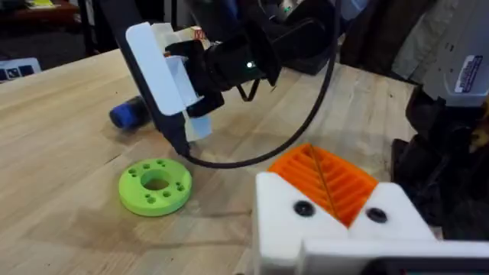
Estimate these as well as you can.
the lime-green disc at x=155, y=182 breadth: 9 centimetres
